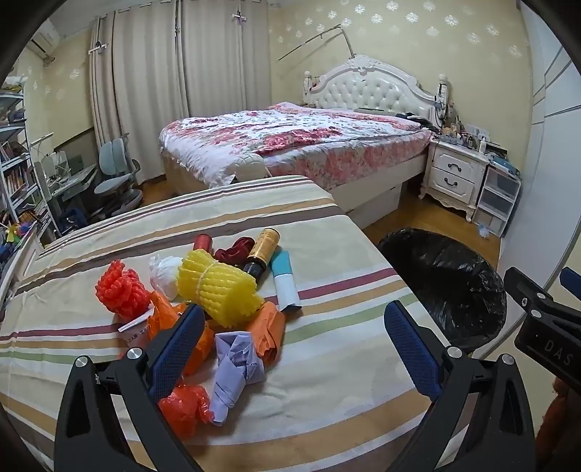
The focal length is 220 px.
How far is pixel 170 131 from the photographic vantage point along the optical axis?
1421 millimetres

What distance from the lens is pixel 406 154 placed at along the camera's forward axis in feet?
4.104

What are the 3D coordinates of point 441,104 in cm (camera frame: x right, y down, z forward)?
(133.3, -126.3, 138.0)

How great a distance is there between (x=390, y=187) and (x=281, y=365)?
4.625 feet

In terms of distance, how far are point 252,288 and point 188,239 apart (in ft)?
0.556

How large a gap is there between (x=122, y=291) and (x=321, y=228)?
24.8 centimetres

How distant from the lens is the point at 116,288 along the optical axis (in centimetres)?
14.3

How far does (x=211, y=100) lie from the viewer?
229.7cm

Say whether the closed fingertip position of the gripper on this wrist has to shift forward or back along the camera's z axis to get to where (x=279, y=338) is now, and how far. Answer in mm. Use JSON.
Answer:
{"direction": "forward", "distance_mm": 37}

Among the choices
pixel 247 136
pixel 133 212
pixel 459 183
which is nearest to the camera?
pixel 133 212

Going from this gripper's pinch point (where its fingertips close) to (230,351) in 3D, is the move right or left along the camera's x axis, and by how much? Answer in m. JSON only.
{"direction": "left", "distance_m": 0.044}

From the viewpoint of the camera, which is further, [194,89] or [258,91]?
[258,91]

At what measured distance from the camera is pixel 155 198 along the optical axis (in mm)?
1988

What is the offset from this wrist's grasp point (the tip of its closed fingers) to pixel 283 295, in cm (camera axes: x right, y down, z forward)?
(-0.9, 1.1, 6.5)

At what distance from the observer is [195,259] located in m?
0.180

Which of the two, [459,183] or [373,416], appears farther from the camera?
[459,183]

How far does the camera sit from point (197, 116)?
229.9cm

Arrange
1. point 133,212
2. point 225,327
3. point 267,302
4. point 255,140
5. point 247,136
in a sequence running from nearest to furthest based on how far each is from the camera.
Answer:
point 225,327 → point 267,302 → point 133,212 → point 255,140 → point 247,136

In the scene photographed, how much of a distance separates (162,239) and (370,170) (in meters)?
1.033

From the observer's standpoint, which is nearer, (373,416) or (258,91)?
(373,416)

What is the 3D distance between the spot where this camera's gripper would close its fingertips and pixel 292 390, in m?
0.072

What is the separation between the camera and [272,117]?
5.252 ft

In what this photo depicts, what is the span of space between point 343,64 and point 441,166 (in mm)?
1653

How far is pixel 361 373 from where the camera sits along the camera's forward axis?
145 mm

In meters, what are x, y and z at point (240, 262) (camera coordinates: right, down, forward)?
(-0.057, 0.019, 0.231)

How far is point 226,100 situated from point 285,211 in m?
2.934

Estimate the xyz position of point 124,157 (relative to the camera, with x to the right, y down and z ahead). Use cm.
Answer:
(-174.9, -90.1, 168.5)
